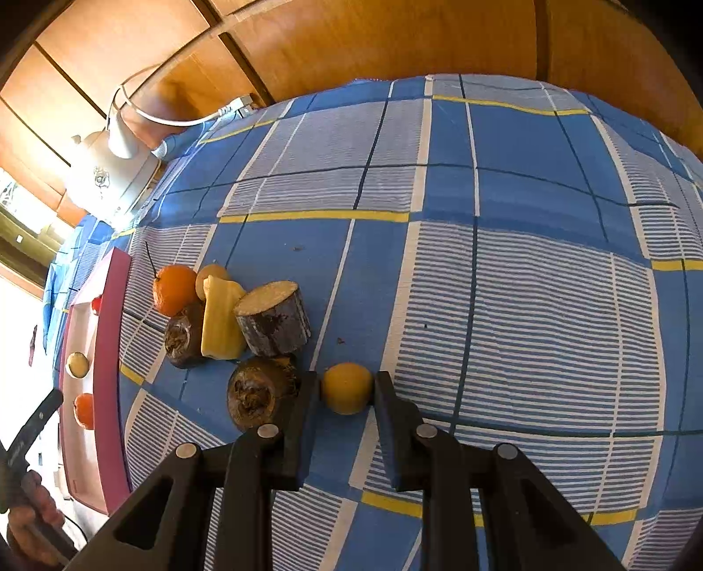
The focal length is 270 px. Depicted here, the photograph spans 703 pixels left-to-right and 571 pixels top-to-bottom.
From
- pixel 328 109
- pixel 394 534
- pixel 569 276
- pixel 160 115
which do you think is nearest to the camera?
pixel 394 534

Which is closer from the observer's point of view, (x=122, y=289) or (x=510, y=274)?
(x=510, y=274)

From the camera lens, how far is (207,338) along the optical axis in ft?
0.431

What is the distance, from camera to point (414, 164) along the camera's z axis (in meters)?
0.177

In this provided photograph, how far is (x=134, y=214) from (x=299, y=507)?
0.453m

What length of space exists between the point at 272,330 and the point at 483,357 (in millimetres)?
100

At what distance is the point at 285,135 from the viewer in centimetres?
24.8

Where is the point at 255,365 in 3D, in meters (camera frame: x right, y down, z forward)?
(-0.048, 0.039, 0.125)

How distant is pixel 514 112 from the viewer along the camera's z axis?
0.577 ft

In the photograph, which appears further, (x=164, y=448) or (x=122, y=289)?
(x=122, y=289)

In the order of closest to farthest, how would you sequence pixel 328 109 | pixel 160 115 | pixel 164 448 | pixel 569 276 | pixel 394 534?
1. pixel 394 534
2. pixel 569 276
3. pixel 164 448
4. pixel 328 109
5. pixel 160 115

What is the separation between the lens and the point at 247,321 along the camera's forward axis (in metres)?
0.122

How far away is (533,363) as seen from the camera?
10.5 cm

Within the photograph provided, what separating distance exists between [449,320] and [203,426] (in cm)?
16.2

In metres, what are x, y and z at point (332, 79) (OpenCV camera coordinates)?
(-0.023, -0.280, 0.289)

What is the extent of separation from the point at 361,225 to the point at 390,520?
0.166m

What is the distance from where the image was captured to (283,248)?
180 mm

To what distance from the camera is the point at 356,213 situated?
0.173m

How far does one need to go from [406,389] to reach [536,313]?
0.077m

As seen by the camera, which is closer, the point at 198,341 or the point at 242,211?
the point at 198,341

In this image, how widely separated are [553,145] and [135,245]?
444 mm

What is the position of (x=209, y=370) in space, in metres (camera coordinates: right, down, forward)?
(-0.094, 0.055, 0.156)

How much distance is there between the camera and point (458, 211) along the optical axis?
0.494ft
